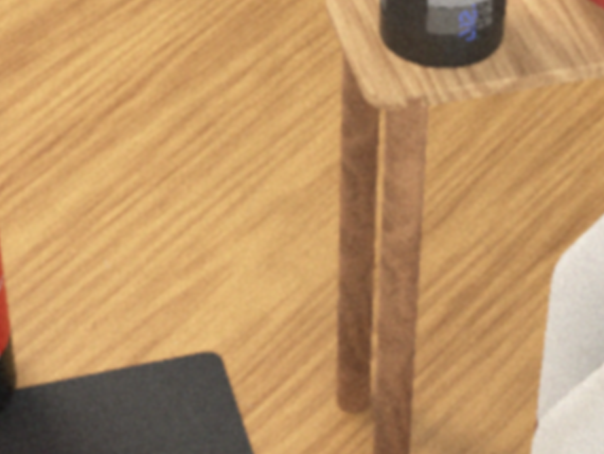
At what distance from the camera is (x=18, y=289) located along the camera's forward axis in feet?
3.852

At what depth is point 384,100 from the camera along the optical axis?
2.849 feet

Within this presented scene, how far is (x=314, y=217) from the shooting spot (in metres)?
1.219

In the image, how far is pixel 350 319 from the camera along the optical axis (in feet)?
3.460
